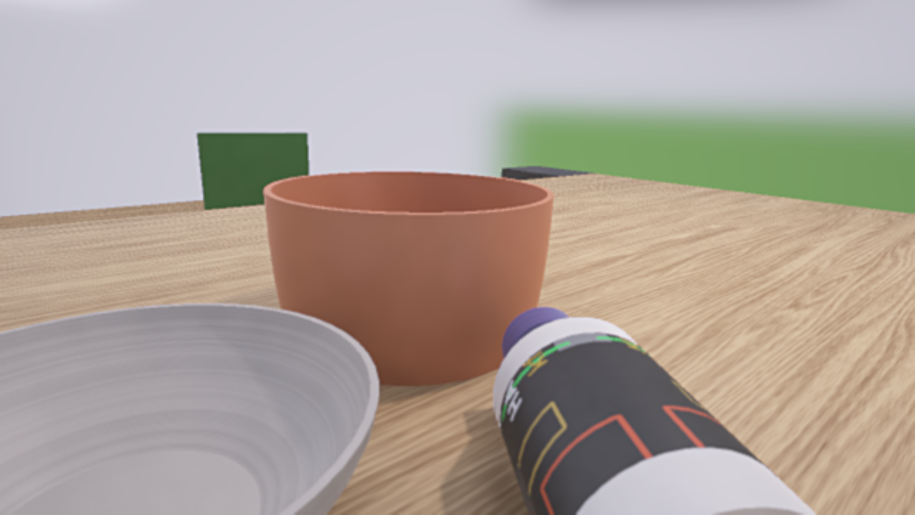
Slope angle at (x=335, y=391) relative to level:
57°
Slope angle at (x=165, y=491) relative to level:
0°
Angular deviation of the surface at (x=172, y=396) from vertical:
47°
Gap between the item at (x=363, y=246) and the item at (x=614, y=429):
17 millimetres
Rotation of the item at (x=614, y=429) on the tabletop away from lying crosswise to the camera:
83°
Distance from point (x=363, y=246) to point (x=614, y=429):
115 millimetres
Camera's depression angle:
16°
